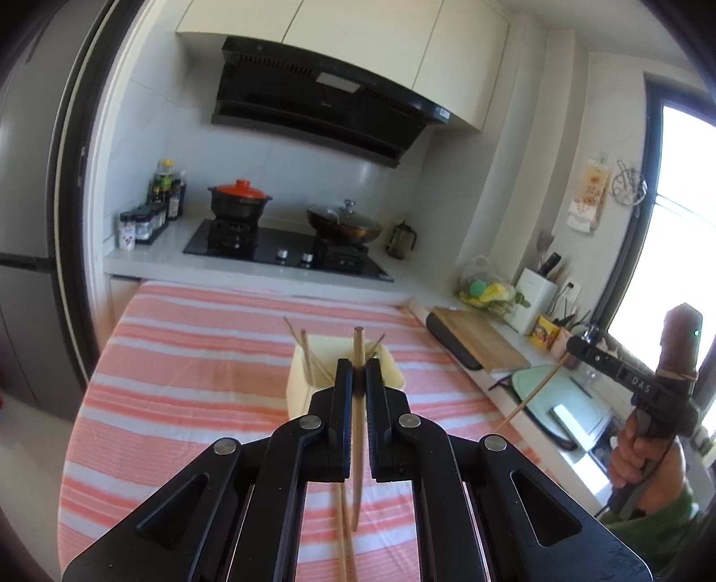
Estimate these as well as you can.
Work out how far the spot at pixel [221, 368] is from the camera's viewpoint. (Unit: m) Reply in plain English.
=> The depth of the spot at pixel [221, 368] is 0.469 meters.
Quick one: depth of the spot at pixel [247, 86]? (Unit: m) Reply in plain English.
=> From where the picture was taken, the spot at pixel [247, 86] is about 0.763 meters away.
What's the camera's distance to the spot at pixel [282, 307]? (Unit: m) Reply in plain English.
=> The spot at pixel [282, 307] is at a depth of 0.743 meters.
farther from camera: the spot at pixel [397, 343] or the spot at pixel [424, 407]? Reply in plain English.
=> In terms of distance to the camera, between the spot at pixel [397, 343] and the spot at pixel [424, 407] the larger belongs to the spot at pixel [397, 343].
